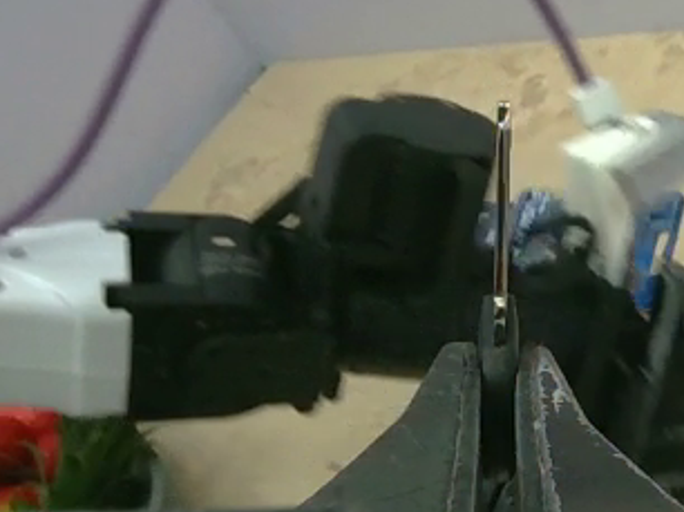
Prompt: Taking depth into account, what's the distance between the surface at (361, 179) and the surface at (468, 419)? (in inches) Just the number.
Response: 8.8

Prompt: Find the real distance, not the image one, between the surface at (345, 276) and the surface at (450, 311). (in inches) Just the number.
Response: 1.8

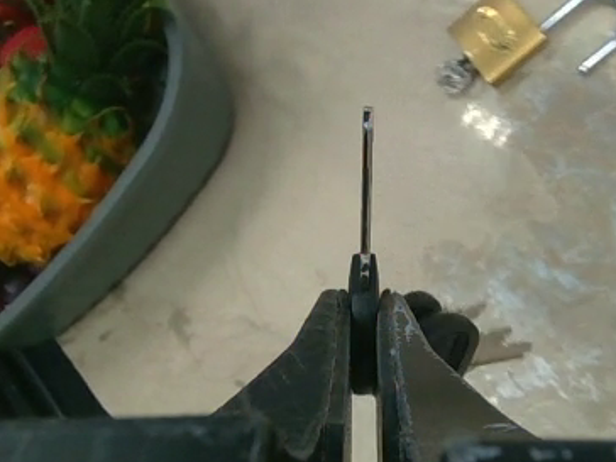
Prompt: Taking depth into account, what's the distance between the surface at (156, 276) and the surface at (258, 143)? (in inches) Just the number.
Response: 3.9

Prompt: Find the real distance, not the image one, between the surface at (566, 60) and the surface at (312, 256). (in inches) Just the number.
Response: 5.9

